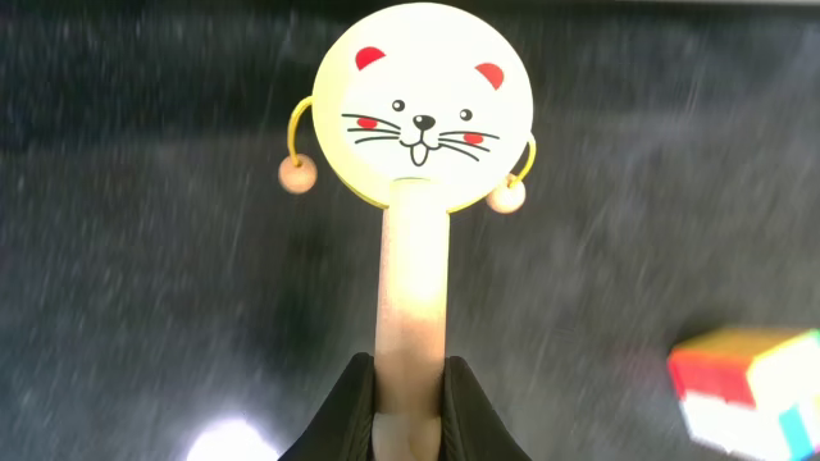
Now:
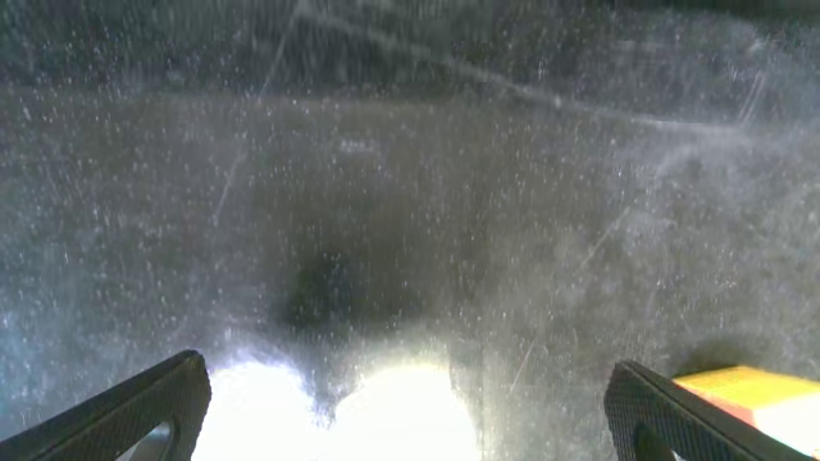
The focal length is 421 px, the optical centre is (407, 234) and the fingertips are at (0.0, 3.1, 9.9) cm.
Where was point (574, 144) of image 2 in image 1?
[552, 153]
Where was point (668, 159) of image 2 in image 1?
[633, 155]
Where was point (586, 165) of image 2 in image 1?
[564, 171]
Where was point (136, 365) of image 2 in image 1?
[167, 425]
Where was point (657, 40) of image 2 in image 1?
[609, 51]
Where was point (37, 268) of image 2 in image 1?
[53, 340]
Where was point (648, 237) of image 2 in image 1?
[628, 226]
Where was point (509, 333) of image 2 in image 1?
[521, 335]
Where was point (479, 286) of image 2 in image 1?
[488, 295]
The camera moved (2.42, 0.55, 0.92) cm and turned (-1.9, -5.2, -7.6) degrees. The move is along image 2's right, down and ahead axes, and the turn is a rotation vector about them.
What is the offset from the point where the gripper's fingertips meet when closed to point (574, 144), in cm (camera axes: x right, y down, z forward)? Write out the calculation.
In image 1: (552, 153)
Lens distortion: small
With the camera's turn undone = (552, 153) rotated by (1.9, 5.2, 7.6) degrees = (608, 159)
Shift in x = 608 − 574 = 34 px
Pixels from centre = 608 − 407 = 201 px
Depth = (focal length × move right − pixels from centre × move ahead) ÷ shift = (421 × 2.42 − 201 × 0.92) ÷ 34 = (1018.82 − 184.92) ÷ 34 = 833.9 ÷ 34 = 24.5 cm
Right of the camera = (x − centre x) × depth ÷ focal length = (574 − 407) × 24.5 ÷ 421 = 9.7 cm
Down from the camera = (y − centre y) × depth ÷ focal length = (144 − 234) × 24.5 ÷ 421 = -5.2 cm
From the fingertips = (right, down, depth) − fingertips = (9.7, -5.2, 24.5) − (0.0, 3.1, 9.9) = (9.7, -8.3, 14.6) cm
Would the fingertips close on that exact spot? no
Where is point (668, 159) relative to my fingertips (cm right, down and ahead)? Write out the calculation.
In image 1: (633, 155)
Lens distortion: small
With the camera's turn undone = (633, 155) rotated by (1.9, 5.2, 7.6) degrees = (697, 171)
Shift in x = 697 − 668 = 29 px
Pixels from centre = 697 − 407 = 290 px
Depth = (focal length × move right − pixels from centre × move ahead) ÷ shift = (421 × 2.42 − 290 × 0.92) ÷ 29 = (1018.82 − 266.8) ÷ 29 = 752.02 ÷ 29 = 25.9 cm
Right of the camera = (x − centre x) × depth ÷ focal length = (668 − 407) × 25.9 ÷ 421 = 16.1 cm
Down from the camera = (y − centre y) × depth ÷ focal length = (159 − 234) × 25.9 ÷ 421 = -4.6 cm
From the fingertips = (right, down, depth) − fingertips = (16.1, -4.6, 25.9) − (0.0, 3.1, 9.9) = (16.1, -7.7, 16.0) cm
Would the fingertips close on that exact spot? no
